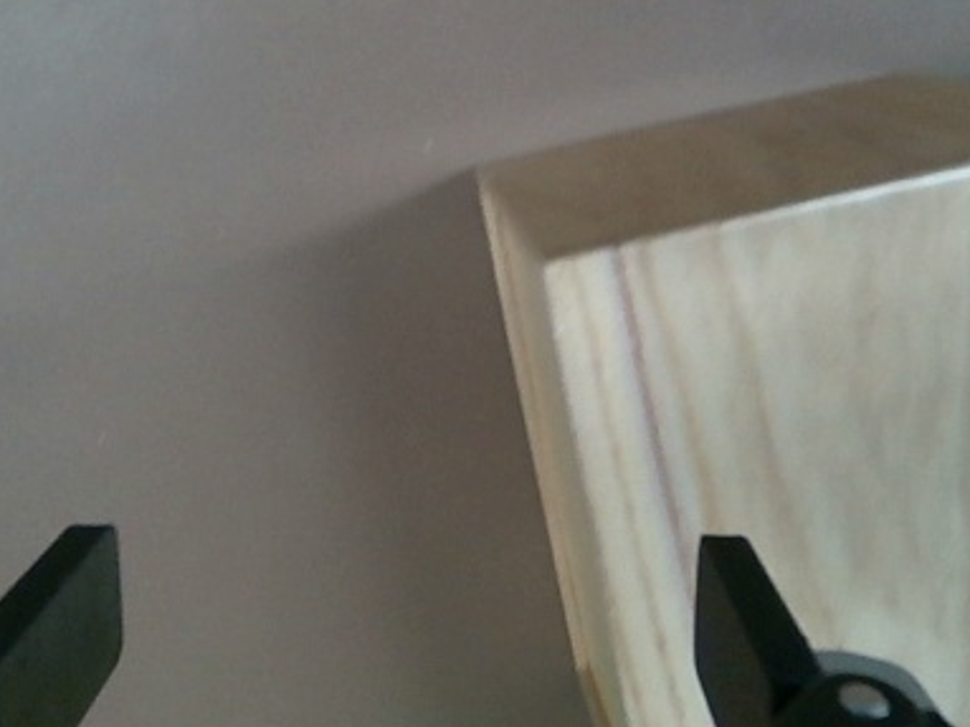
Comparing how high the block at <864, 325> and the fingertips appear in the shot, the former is higher.
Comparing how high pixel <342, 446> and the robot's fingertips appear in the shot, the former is higher.
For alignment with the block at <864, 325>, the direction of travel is right.
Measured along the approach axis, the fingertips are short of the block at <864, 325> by 21.8 centimetres.
